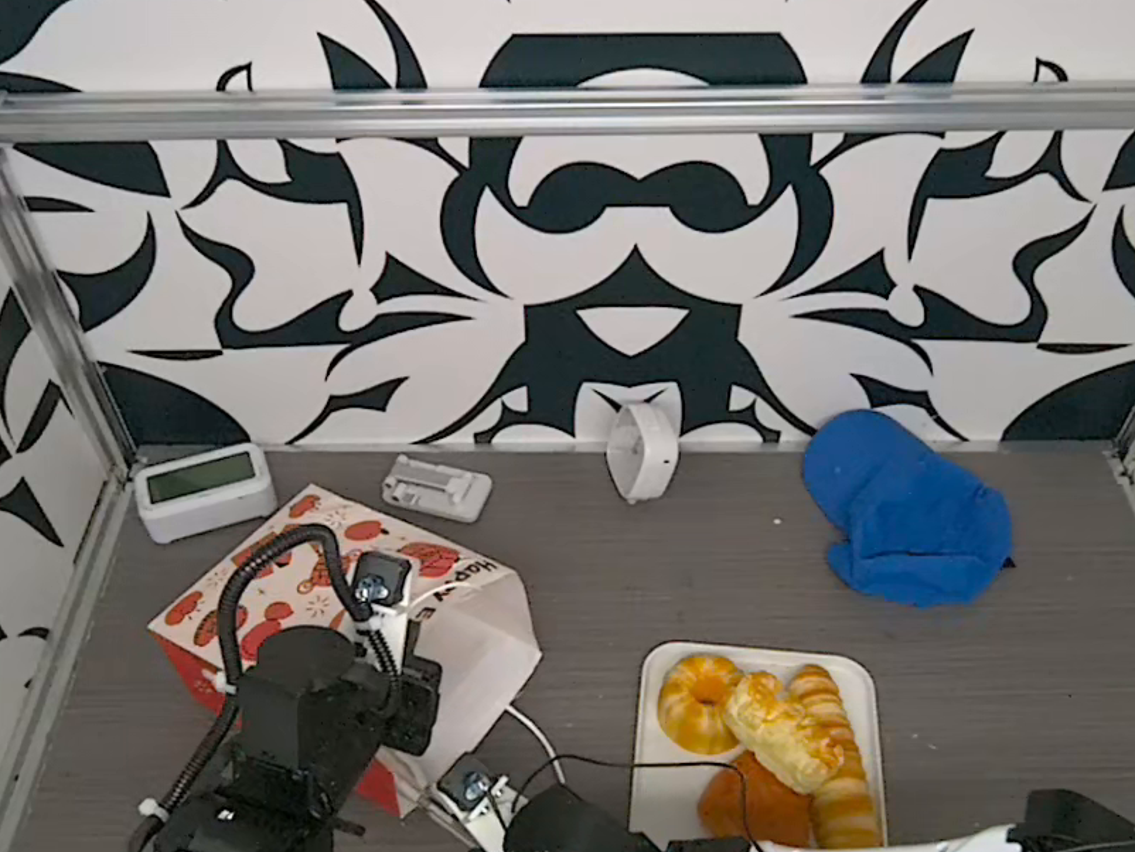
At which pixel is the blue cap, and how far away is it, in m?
(916, 525), 1.140 m
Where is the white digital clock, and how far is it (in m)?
(180, 497), 1.127 m
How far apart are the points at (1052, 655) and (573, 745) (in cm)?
47.9
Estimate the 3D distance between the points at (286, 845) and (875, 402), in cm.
88.2
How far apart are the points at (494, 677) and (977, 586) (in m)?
0.50
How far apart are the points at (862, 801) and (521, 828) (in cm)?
39.3
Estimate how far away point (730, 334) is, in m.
1.16
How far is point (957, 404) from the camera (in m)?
1.24
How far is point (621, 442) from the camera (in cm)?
118.6
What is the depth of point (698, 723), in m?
0.96
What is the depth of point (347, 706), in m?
0.64
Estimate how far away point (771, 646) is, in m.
1.08
